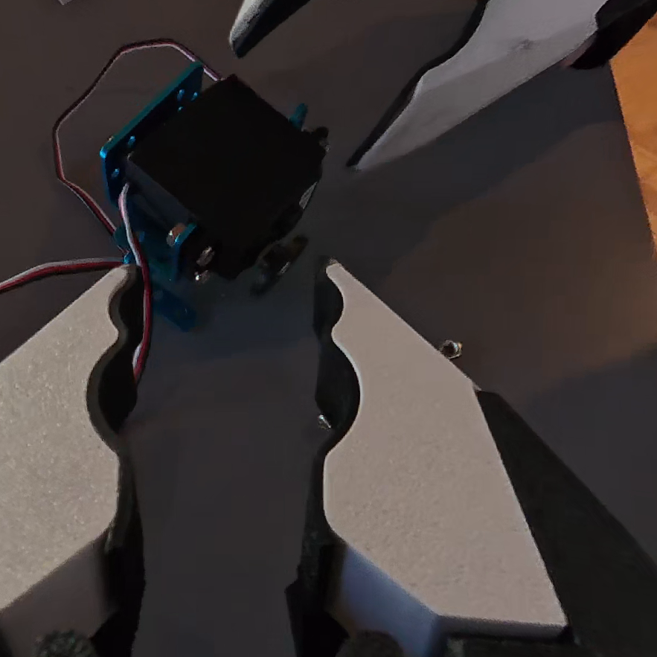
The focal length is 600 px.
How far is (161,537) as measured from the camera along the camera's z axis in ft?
0.538

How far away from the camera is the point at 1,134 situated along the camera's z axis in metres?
0.223

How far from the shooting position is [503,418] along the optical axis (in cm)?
9.3

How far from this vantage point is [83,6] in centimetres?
26.0

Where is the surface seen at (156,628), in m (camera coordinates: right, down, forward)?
(-0.046, 0.079, 0.154)

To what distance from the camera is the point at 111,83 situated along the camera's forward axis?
0.240 metres

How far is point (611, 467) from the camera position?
0.189 m

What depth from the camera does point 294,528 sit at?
0.558 feet

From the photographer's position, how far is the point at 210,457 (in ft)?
0.577

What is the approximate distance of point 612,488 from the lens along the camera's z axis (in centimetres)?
18.7
